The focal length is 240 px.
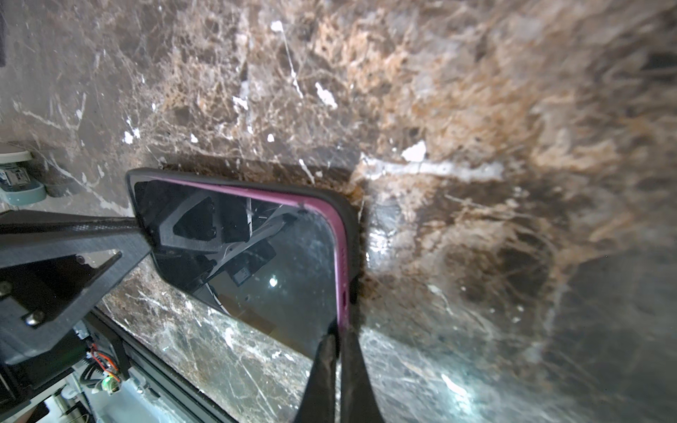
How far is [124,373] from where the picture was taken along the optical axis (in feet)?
1.005

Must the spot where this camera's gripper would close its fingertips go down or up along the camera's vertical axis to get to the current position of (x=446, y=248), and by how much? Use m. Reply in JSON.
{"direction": "up", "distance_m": 0.038}

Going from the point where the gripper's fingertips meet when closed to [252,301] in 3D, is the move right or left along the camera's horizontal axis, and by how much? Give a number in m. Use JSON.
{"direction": "left", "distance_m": 0.042}

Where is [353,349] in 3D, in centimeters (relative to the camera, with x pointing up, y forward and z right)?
(-4.5, 8.1, 0.5)

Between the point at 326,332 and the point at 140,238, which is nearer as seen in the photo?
the point at 326,332

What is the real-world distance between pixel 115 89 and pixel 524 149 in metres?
0.205

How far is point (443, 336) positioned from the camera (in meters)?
0.088

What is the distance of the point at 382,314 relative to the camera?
3.88 inches

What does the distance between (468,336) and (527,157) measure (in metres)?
0.059

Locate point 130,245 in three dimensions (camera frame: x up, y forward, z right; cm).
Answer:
(-2.1, 14.3, -12.6)

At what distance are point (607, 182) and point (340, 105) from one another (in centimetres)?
7.3

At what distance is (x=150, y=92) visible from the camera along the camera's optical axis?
0.417 ft

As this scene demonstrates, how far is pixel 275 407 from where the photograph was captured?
16.6cm

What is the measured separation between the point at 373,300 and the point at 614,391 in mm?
73

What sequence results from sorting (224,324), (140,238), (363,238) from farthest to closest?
(224,324) → (140,238) → (363,238)

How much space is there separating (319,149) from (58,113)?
24.5 centimetres

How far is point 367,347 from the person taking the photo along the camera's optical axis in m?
0.108

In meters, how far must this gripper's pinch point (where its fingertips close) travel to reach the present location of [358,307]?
0.017

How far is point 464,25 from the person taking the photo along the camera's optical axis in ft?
0.196

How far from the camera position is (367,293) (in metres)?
0.099

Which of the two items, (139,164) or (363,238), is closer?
(363,238)

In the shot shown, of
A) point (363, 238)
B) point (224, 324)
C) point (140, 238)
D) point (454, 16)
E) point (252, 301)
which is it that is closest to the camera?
point (454, 16)

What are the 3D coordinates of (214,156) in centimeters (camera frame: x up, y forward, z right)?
(2.5, 11.8, -6.2)

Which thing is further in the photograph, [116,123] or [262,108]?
[116,123]

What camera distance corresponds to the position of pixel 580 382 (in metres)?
0.072

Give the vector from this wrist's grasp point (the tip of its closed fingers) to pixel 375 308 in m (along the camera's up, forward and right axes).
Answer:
(0.012, 0.005, 0.016)

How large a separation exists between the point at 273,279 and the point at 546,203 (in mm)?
98
